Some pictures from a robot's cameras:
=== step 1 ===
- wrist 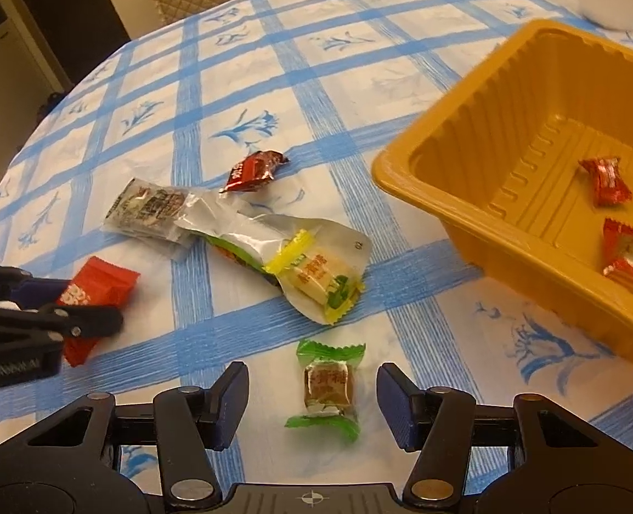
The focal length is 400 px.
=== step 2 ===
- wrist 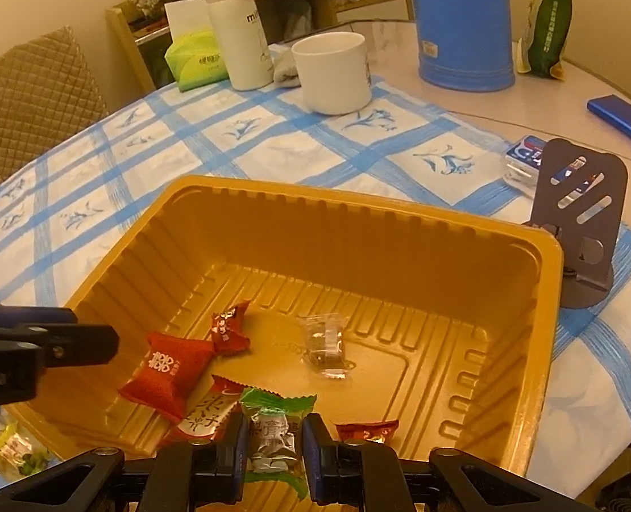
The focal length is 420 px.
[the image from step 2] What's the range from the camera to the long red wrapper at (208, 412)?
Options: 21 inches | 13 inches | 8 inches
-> 8 inches
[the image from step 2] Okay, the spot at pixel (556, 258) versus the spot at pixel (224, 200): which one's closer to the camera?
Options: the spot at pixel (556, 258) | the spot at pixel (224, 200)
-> the spot at pixel (556, 258)
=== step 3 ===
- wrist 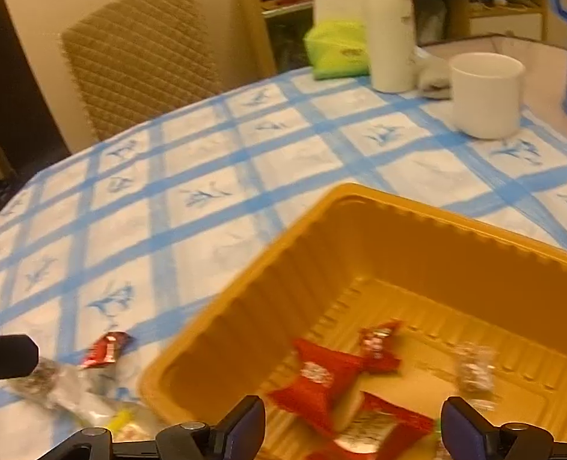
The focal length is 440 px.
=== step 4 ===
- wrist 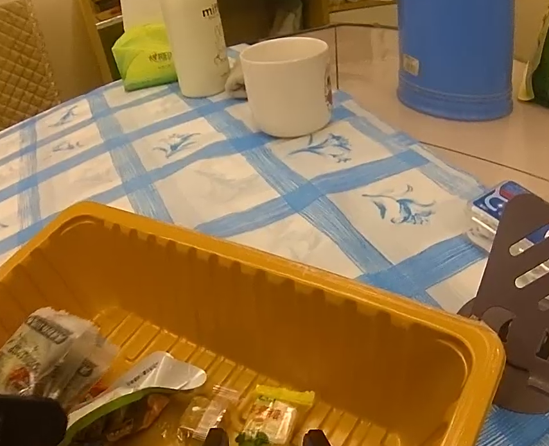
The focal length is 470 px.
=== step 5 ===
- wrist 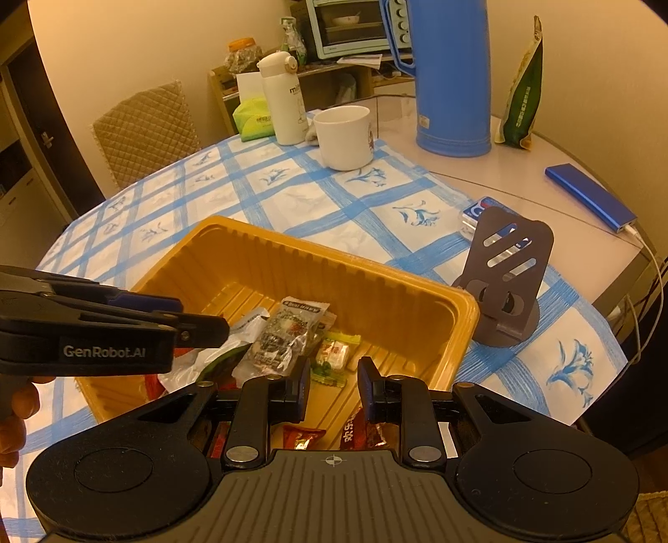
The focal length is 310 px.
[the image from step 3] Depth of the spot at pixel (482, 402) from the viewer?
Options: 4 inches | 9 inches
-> 9 inches
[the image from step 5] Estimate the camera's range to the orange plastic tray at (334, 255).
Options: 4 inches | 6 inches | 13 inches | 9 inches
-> 9 inches
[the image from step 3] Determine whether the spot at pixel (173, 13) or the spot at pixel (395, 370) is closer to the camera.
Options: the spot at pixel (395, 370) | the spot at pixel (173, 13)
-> the spot at pixel (395, 370)
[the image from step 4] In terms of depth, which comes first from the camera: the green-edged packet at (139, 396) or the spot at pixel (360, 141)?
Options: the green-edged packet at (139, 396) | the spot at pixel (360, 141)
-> the green-edged packet at (139, 396)
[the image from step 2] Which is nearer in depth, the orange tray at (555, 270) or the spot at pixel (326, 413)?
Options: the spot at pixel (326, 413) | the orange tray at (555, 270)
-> the orange tray at (555, 270)
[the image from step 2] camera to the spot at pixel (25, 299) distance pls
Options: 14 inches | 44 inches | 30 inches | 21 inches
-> 14 inches
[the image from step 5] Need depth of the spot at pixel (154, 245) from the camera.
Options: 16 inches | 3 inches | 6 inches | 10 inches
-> 16 inches
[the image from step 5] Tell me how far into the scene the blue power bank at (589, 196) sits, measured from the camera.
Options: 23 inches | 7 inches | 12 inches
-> 12 inches
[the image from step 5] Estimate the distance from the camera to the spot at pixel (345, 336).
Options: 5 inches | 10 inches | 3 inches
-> 10 inches
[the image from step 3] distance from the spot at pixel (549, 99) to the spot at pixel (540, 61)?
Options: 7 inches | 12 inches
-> 7 inches
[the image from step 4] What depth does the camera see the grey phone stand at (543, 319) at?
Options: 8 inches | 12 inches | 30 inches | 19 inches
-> 8 inches
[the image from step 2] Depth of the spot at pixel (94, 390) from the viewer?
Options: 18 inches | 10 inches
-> 10 inches
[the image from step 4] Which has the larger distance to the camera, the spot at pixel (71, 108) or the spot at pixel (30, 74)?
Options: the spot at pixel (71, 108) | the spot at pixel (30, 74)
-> the spot at pixel (30, 74)
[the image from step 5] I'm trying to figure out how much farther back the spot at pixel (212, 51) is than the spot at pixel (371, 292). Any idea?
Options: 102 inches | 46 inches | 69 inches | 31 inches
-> 31 inches
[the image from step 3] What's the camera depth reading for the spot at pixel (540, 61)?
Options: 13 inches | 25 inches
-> 25 inches
